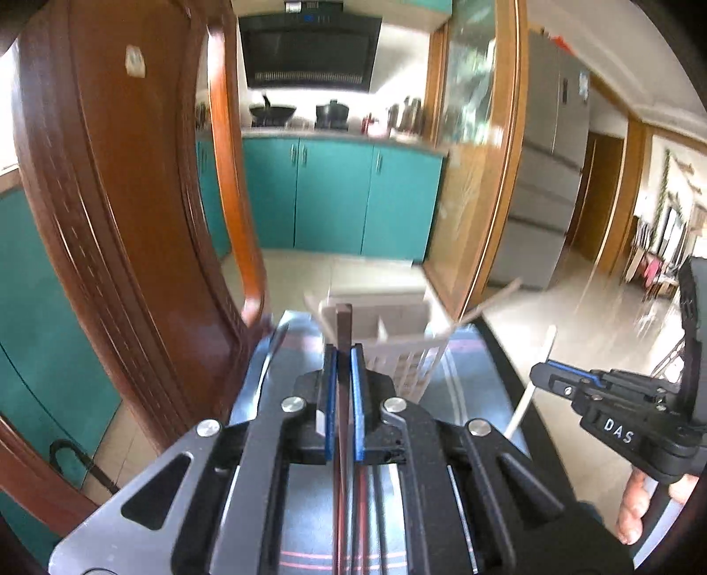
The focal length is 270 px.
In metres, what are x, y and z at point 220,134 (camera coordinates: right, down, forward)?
(-0.157, -0.195, 0.288)

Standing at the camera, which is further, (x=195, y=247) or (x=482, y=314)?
(x=482, y=314)

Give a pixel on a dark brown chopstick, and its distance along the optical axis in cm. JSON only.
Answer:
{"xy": [343, 325], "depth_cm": 11.2}

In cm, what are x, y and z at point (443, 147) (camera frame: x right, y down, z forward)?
(64.5, -87.5, 148.4)

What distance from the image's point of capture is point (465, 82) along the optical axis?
43.61 inches

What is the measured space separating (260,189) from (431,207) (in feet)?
3.436

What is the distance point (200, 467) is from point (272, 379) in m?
0.339

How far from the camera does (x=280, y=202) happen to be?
5.107ft

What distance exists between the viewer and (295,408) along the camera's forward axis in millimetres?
76

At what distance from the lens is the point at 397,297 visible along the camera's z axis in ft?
1.096

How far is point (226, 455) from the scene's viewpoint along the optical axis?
0.203ft

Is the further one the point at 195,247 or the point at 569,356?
the point at 569,356

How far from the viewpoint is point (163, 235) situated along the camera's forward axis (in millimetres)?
188

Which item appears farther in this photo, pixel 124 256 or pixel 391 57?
pixel 391 57

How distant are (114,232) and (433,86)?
7.084 ft

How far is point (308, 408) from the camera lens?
0.264 ft

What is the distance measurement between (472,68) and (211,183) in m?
1.564

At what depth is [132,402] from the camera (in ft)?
0.484
